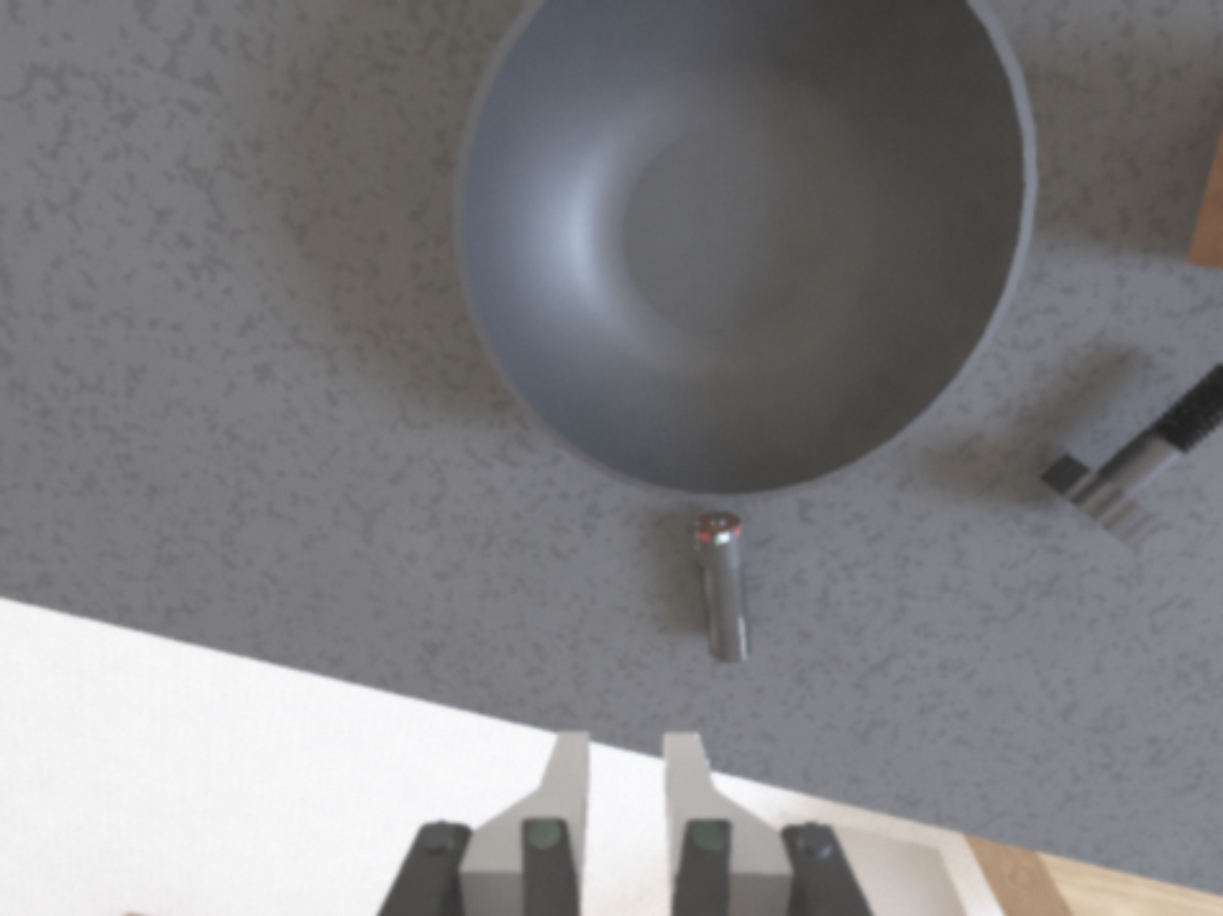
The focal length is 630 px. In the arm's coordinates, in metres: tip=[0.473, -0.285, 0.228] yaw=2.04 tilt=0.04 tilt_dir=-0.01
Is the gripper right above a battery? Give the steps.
Battery: pixel (722, 584)
Spot straight below the gripper: (636, 439)
Offset right in the picture ≈ 0.035 m
Offset up in the picture ≈ -0.055 m
Picture right, in the arm's axes = (cos(yaw), sin(yaw)) = (cos(2.04), sin(2.04)) = (-0.452, 0.892)
Picture up, in the arm's axes = (-sin(yaw), cos(yaw)) = (-0.892, -0.452)
Move = offset right × picture right + offset up × picture up = 0.035 × (-0.452, 0.892) + (-0.055) × (-0.892, -0.452) = (0.033, 0.056) m
Goal = tip + move = (0.473, -0.285) + (0.033, 0.056) = (0.506, -0.229) m
Length of the move = √(0.033² + 0.056²) = 0.065 m
Lined up (within 0.02 m)? 0.065 ≥ 0.02, so no
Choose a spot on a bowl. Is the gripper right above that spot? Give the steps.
Bowl: pixel (743, 229)
Spot straight below the gripper: (636, 439)
Offset right in the picture ≈ 0.036 m
Offset up in the picture ≈ 0.079 m
Picture right, in the arm's axes = (cos(yaw), sin(yaw)) = (cos(2.04), sin(2.04)) = (-0.452, 0.892)
Picture up, in the arm's axes = (-sin(yaw), cos(yaw)) = (-0.892, -0.452)
Move = offset right × picture right + offset up × picture up = 0.036 × (-0.452, 0.892) + 0.079 × (-0.892, -0.452) = (-0.087, -0.004) m
Goal = tip + move = (0.473, -0.285) + (-0.087, -0.004) = (0.386, -0.289) m
Length of the move = √((-0.087)² + (-0.004)²) = 0.087 m
Lined up (within 0.02 m)? 0.087 ≥ 0.02, so no
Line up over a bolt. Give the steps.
Bolt: pixel (1150, 456)
Spot straight below the gripper: (636, 439)
Offset right in the picture ≈ 0.180 m
Offset up in the picture ≈ 0.006 m, ignoring height (the point only appears below the landing spot because of the viewpoint)
Picture right, in the arm's axes = (cos(yaw), sin(yaw)) = (cos(2.04), sin(2.04)) = (-0.452, 0.892)
Picture up, in the arm's axes = (-sin(yaw), cos(yaw)) = (-0.892, -0.452)
Move = offset right × picture right + offset up × picture up = 0.180 × (-0.452, 0.892) + 0.006 × (-0.892, -0.452) = (-0.087, 0.158) m
Goal = tip + move = (0.473, -0.285) + (-0.087, 0.158) = (0.386, -0.127) m
Length of the move = √((-0.087)² + 0.158²) = 0.180 m
Lined up before the move (within 0.02 m)? 0.180 ≥ 0.02, so no
